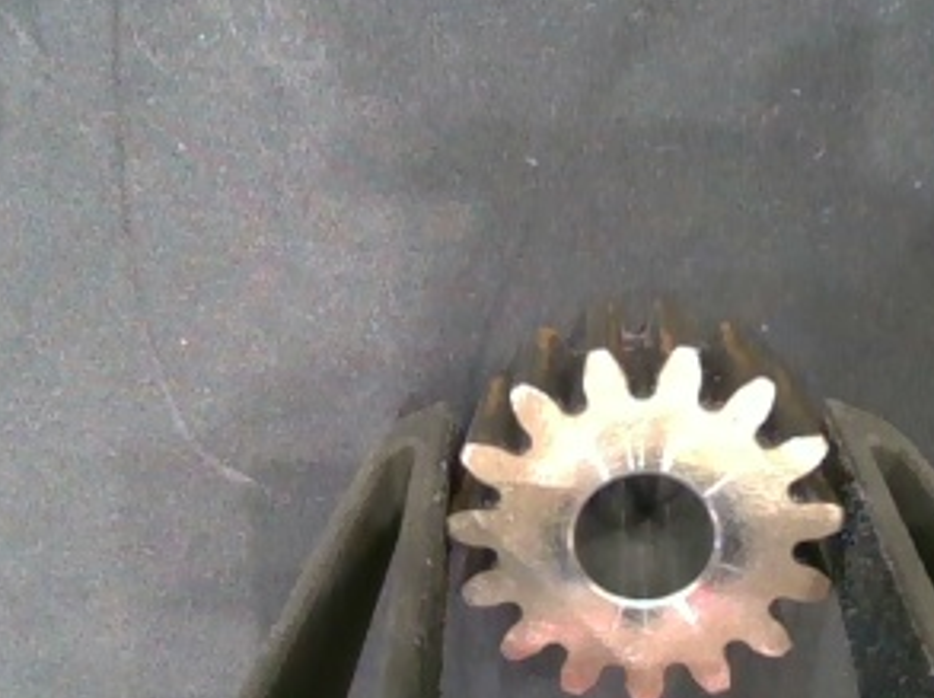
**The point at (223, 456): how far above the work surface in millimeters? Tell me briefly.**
It's 0 mm up.

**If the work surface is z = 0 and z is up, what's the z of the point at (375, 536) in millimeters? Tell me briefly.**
Its height is 34 mm.

